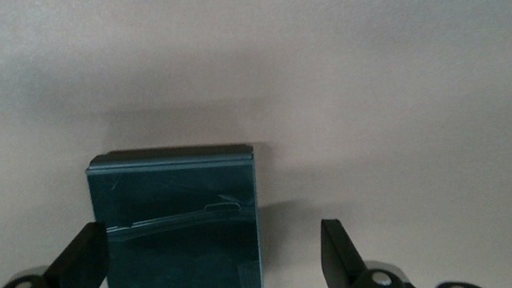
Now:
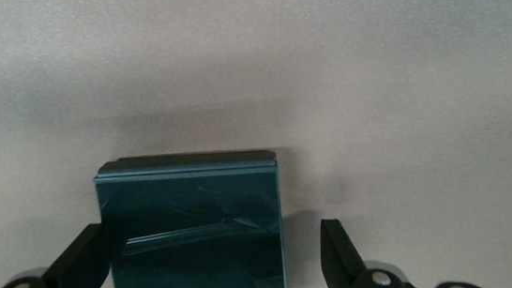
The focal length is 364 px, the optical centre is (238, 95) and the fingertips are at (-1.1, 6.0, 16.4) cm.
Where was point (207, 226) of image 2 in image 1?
[191, 214]
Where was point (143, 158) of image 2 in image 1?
[132, 151]
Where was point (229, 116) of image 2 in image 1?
[211, 113]
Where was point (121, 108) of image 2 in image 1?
[111, 104]
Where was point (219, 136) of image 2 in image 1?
[202, 131]
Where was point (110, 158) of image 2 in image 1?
[101, 151]
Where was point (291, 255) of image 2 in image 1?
[266, 240]
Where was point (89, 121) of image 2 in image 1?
[81, 116]
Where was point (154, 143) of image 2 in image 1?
[141, 137]
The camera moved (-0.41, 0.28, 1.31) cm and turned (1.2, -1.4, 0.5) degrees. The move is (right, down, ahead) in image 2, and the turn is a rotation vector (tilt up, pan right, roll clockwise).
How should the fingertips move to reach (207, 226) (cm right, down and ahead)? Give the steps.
Same point in image 1: (191, 214)
Lens distortion: small
Corrected for the turn = (191, 214) rotated by (-1.2, 1.4, -0.5) degrees = (201, 223)
Parallax in x = 201 − 207 = -6 px, too small to triangulate
Depth by eye ≈ 13.4 cm
Right of the camera = (x − centre x) × depth / focal length = (207 − 238) × 13.4 / 364 = -1.1 cm
Down from the camera = (y − centre y) × depth / focal length = (226 − 95) × 13.4 / 364 = 4.8 cm
From the fingertips = (right, down, depth) − fingertips = (-1.1, 4.8, 13.4) − (-1.1, 6.0, 16.4) = (0.0, -1.2, -3.0) cm
Would the fingertips close on that exact spot? maybe
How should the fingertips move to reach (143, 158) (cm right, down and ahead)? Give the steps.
Same point in image 1: (132, 151)
Lens distortion: small
Corrected for the turn = (132, 151) rotated by (-1.2, 1.4, -0.5) degrees = (142, 159)
Parallax in x = 142 − 143 = -1 px, too small to triangulate
Depth by eye ≈ 14.7 cm
Right of the camera = (x − centre x) × depth / focal length = (143 − 238) × 14.7 / 364 = -3.8 cm
Down from the camera = (y − centre y) × depth / focal length = (158 − 95) × 14.7 / 364 = 2.5 cm
From the fingertips = (right, down, depth) − fingertips = (-3.8, 2.5, 14.7) − (-1.1, 6.0, 16.4) = (-2.7, -3.5, -1.7) cm
Would the fingertips close on that exact spot? no
